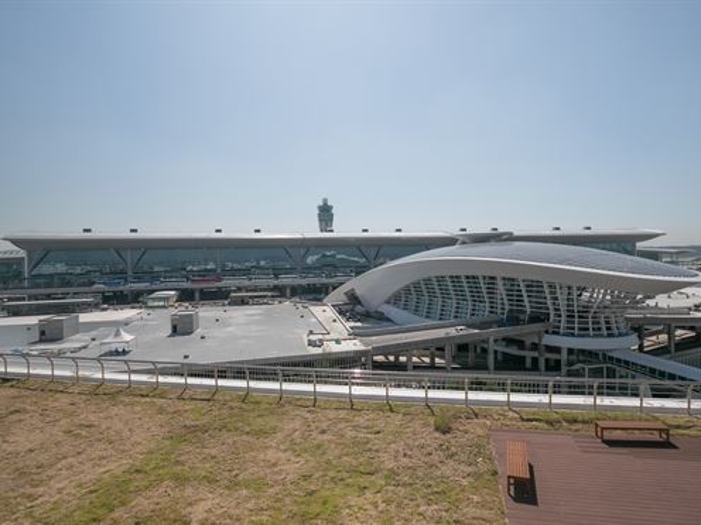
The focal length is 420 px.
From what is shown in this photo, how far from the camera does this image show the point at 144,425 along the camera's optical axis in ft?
38.6

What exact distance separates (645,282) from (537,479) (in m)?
26.4

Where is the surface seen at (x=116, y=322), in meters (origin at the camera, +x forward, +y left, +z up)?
(41.61, 22.52, -5.83)

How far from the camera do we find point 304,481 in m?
8.61

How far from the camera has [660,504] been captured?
23.6ft

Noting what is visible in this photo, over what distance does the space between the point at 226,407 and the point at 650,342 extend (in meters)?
48.9

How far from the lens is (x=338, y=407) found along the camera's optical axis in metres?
12.3

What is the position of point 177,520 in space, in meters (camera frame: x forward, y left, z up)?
(7.64, 3.07, -4.60)

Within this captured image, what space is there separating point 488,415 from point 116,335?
1102 inches

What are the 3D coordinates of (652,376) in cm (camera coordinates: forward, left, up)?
(2781, -2021, -763)

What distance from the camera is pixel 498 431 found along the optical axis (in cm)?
1020

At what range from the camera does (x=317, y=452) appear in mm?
9732

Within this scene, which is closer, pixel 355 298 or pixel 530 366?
pixel 530 366

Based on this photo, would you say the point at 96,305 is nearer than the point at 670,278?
No

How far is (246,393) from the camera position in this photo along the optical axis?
548 inches

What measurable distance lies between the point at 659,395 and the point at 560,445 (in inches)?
848

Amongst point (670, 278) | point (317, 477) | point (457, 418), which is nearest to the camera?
point (317, 477)

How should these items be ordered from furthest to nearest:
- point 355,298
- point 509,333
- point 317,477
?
point 355,298 > point 509,333 > point 317,477

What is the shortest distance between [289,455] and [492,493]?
4455 mm

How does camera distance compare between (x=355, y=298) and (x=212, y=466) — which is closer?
(x=212, y=466)

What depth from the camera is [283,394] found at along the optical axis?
44.7ft

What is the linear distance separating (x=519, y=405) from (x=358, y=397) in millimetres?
4646

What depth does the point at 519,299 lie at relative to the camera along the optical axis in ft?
119
